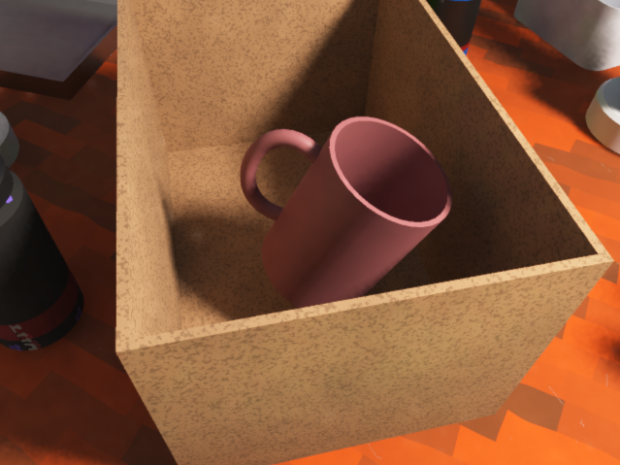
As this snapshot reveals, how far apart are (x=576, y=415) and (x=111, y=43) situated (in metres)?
0.578

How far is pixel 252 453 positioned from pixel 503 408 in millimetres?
169

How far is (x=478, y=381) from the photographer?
0.977 feet

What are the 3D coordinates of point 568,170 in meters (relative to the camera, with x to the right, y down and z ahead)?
(0.243, -0.059, 0.504)

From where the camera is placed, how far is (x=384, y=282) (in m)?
0.414

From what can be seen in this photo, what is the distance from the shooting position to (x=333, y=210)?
0.281m

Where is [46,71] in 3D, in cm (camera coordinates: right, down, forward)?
(-28.6, -17.4, 57.9)

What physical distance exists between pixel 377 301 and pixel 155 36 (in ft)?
1.015

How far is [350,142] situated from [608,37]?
0.424 meters

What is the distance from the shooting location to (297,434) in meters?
0.297

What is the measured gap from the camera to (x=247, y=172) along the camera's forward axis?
32.1 centimetres

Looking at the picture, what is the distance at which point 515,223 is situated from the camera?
283 mm

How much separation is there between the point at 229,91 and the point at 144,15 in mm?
95

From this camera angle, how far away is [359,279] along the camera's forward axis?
312 millimetres

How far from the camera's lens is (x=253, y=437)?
0.286 metres

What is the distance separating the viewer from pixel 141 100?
0.353 meters

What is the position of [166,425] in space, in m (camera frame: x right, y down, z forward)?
(-0.067, 0.090, 0.249)
